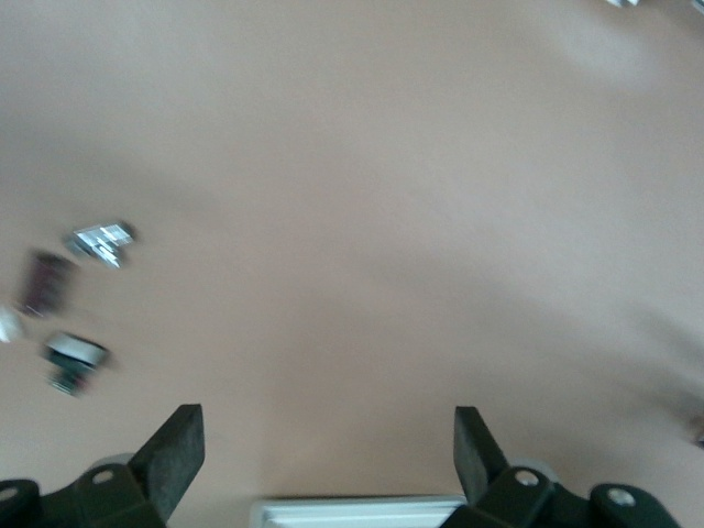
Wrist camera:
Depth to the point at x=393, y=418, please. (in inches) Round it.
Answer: 21 inches
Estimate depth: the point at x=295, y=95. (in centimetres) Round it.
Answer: 43 centimetres
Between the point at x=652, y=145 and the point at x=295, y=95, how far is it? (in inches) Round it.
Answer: 16 inches
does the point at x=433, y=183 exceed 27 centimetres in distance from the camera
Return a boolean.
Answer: true
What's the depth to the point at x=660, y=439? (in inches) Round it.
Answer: 24 inches
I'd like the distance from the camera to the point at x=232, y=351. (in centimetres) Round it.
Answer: 49 centimetres
